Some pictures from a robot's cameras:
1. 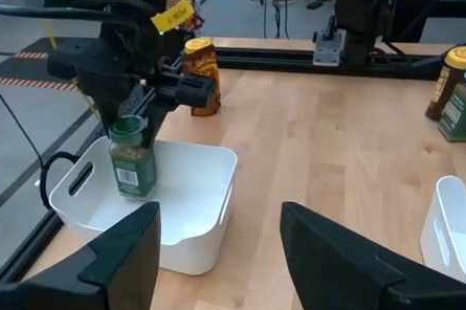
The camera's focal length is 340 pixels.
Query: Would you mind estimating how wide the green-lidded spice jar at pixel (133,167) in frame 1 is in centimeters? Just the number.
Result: 5
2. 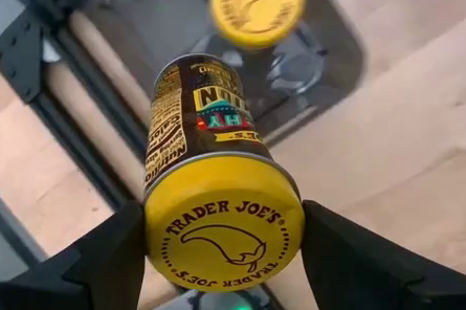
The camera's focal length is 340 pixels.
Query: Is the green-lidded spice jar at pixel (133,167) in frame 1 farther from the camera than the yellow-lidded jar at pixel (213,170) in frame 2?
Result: Yes.
